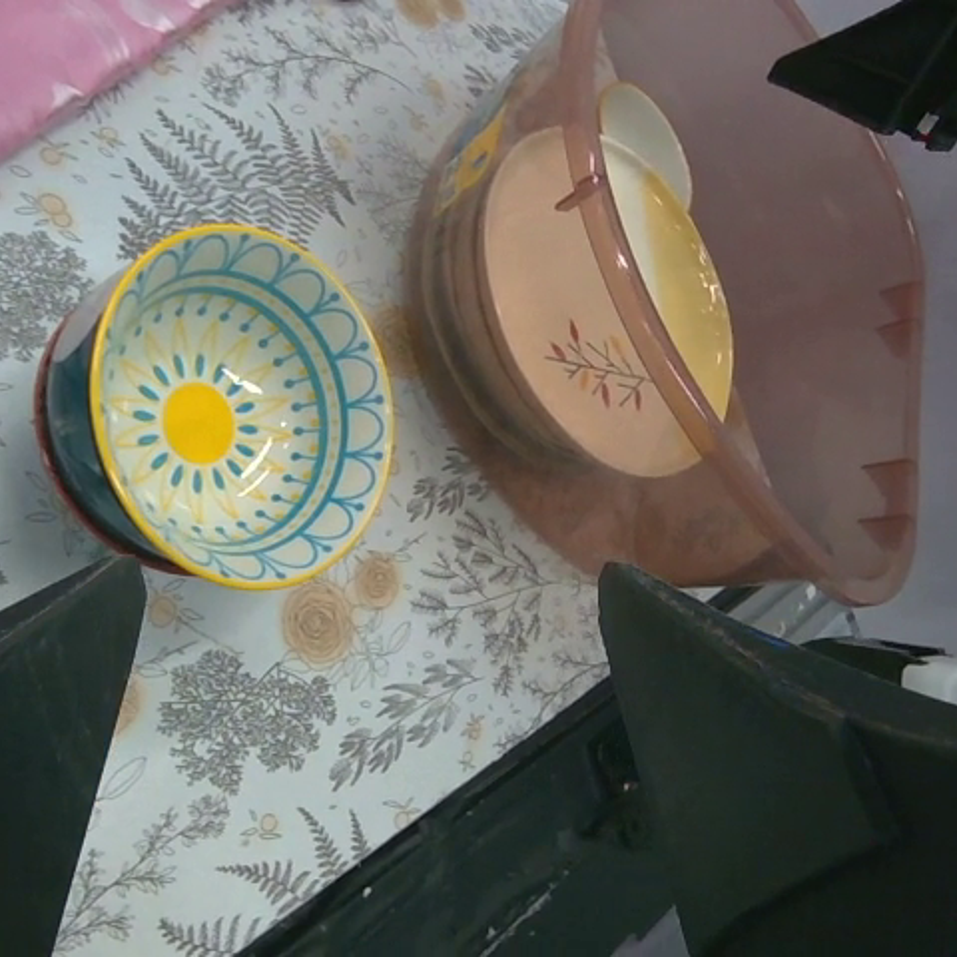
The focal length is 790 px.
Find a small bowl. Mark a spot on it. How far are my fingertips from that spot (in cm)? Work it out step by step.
Where the fingertips would meet: at (367, 580), depth ~ 14.9 cm
Small bowl: at (242, 419), depth ~ 31.0 cm
Forward = object depth - fingertip depth = 31.0 - 14.9 = 16.1 cm
Right of the fingertips ~ -5.1 cm
Down from the fingertips ~ -4.4 cm
Total distance = sqrt(forward**2 + right**2 + down**2) = sqrt(16.1**2 + (-5.1)**2 + (-4.4)**2) = 17.5 cm
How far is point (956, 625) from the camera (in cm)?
65.0
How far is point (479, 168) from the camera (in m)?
0.40
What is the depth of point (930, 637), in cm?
66.9
